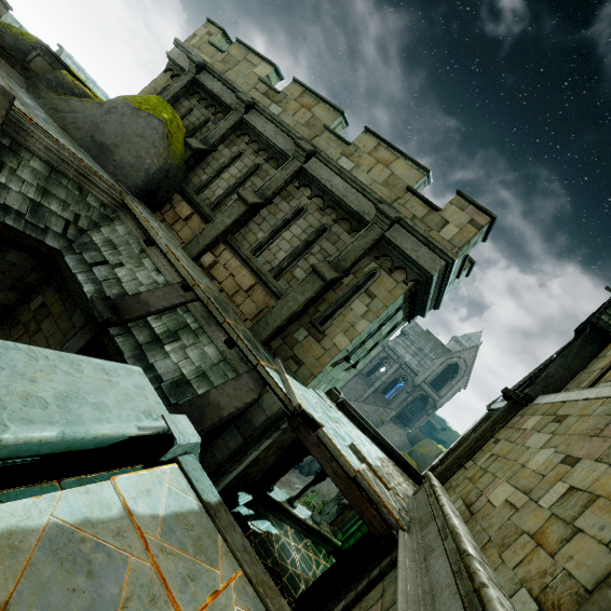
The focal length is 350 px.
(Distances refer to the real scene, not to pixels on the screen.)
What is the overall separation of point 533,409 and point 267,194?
358 inches

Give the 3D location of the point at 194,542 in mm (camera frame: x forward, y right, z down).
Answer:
(2649, -836, 1801)

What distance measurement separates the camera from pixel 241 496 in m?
10.8

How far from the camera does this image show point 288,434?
10.9 meters

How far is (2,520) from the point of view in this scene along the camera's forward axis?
5.83ft

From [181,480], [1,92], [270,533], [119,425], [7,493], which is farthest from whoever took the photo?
[270,533]

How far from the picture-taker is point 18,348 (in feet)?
8.64

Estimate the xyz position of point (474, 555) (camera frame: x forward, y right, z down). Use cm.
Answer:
(358, 179, 264)

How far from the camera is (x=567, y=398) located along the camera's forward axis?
22.3 ft

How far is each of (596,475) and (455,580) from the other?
2.00 meters

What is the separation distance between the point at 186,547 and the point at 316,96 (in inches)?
490

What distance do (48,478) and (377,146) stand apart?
10470 mm

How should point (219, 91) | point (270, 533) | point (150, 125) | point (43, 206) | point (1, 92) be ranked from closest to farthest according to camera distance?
1. point (1, 92)
2. point (43, 206)
3. point (150, 125)
4. point (270, 533)
5. point (219, 91)

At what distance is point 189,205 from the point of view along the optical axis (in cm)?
1160

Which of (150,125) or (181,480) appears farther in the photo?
(150,125)

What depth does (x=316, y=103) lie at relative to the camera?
1132 cm

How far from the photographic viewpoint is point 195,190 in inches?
464

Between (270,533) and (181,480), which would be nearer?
(181,480)

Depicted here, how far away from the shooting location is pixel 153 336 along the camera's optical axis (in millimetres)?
7467

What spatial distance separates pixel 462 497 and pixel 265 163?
1058cm

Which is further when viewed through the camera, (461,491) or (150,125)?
(150,125)

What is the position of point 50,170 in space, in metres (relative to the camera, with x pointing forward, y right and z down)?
(7.94, -5.70, -3.04)

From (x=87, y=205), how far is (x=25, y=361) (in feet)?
25.5
